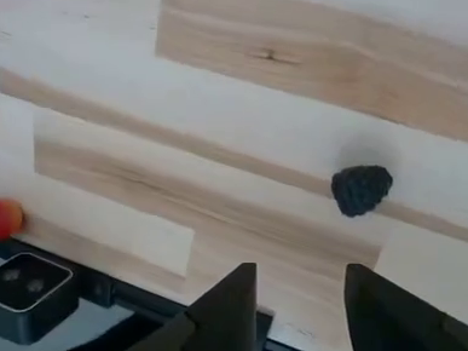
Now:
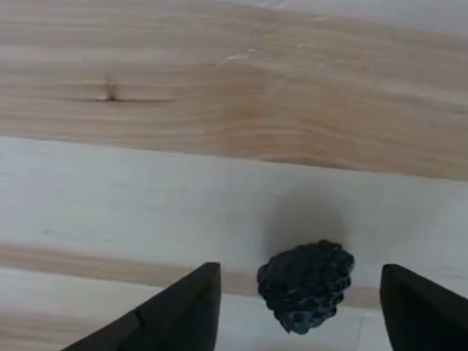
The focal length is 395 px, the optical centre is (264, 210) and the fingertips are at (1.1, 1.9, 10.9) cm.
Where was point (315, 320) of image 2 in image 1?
[361, 209]
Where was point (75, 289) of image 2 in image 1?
[217, 171]
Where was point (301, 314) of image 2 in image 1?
[354, 204]
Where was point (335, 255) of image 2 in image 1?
[381, 173]
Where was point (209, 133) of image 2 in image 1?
[321, 87]
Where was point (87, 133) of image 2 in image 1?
[250, 76]
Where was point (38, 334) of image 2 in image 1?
[186, 196]
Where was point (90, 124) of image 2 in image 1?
[253, 70]
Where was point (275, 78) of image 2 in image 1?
[367, 60]
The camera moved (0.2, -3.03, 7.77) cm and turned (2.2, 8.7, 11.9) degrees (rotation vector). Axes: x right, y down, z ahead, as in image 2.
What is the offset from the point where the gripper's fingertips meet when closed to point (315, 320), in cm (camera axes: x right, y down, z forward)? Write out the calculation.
In image 1: (361, 209)
Lens distortion: small
With the camera's turn undone = (361, 209) rotated by (-2.2, -8.7, -11.9) degrees = (299, 211)
Disparity in y = 211 - 320 = -109 px
Pixels from centre = 211 - 210 = 1 px
Depth = (focal length * move down - pixels from centre * move ahead) / disparity = (395 * (-3.03) - 1 * 7.77) / (-109) = (-1196.85 - 7.77) / (-109) = -1204.62 / (-109) = 11.1 cm
Right of the camera = (x - centre x) * depth / focal length = (315 - 264) * 11.1 / 395 = 1.4 cm
Down from the camera = (y - centre y) * depth / focal length = (320 - 210) * 11.1 / 395 = 3.1 cm
Offset = (right, down, depth) - fingertips = (1.4, 3.1, 11.1) - (1.1, 1.9, 10.9) = (0.3, 1.2, 0.2) cm
Between the fingers? maybe
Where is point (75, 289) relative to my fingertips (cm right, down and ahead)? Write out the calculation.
In image 1: (217, 171)
Lens distortion: small
With the camera's turn undone = (217, 171) rotated by (-2.2, -8.7, -11.9) degrees = (149, 202)
Disparity in y = 202 - 289 = -87 px
Pixels from centre = 202 - 210 = -8 px
Depth = (focal length * move down - pixels from centre * move ahead) / disparity = (395 * (-3.03) - (-8) * 7.77) / (-87) = (-1196.85 - (-62.16)) / (-87) = -1134.69 / (-87) = 13.0 cm
Right of the camera = (x - centre x) * depth / focal length = (75 - 264) * 13.0 / 395 = -6.2 cm
Down from the camera = (y - centre y) * depth / focal length = (289 - 210) * 13.0 / 395 = 2.6 cm
Offset = (right, down, depth) - fingertips = (-6.2, 2.6, 13.0) - (1.1, 1.9, 10.9) = (-7.3, 0.7, 2.1) cm
Between the fingers? no
